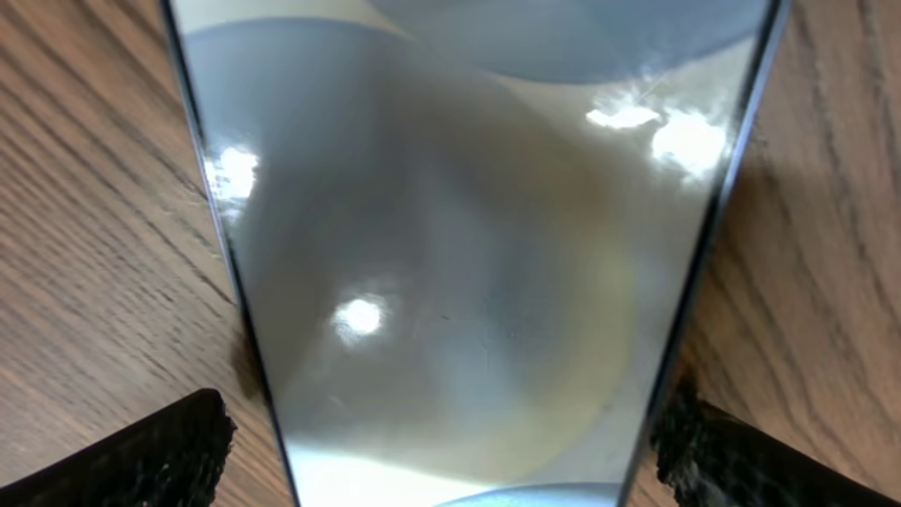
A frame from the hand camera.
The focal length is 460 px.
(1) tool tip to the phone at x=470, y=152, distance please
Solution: 2.2 in
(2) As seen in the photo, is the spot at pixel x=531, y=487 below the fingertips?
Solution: yes
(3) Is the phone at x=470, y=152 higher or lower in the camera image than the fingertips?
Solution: higher
